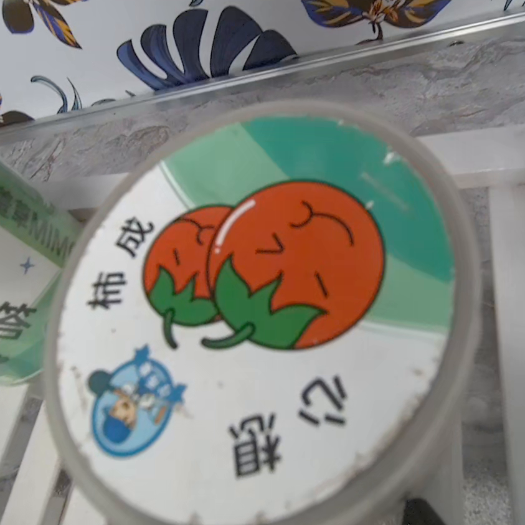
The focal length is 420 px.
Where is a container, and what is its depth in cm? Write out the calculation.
Location: (266, 324)
Endpoints: (49, 326), (478, 332)
Size in pixels = √((478 - 49)² + (332 - 326)²) = 429 px
True size ≈ 9.0 cm
Depth = focal length · true size / size in pixels = 420 · 9.0 / 429 = 8.8 cm
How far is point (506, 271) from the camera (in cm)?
15.2
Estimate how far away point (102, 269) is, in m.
0.098
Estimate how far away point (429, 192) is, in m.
0.083
